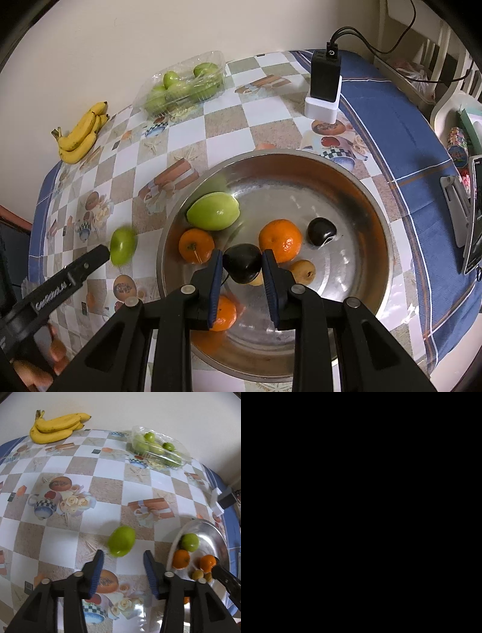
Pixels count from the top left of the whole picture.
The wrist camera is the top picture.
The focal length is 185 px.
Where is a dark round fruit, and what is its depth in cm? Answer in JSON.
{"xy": [242, 266], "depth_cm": 11.3}
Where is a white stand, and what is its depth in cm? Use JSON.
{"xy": [321, 109], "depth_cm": 20.9}
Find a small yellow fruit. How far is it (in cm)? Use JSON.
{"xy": [304, 272], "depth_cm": 14.7}
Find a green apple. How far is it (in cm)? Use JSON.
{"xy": [214, 211], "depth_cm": 17.8}
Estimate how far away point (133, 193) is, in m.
0.256
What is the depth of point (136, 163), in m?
0.278
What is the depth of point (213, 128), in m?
0.263
